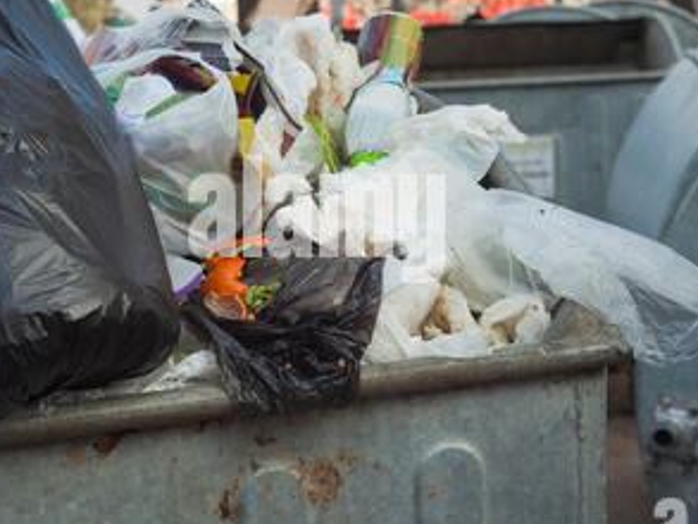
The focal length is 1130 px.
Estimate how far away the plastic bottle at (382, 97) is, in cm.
242.4
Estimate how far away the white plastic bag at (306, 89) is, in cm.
235.4
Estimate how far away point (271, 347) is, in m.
1.619
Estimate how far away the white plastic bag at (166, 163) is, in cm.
183.4
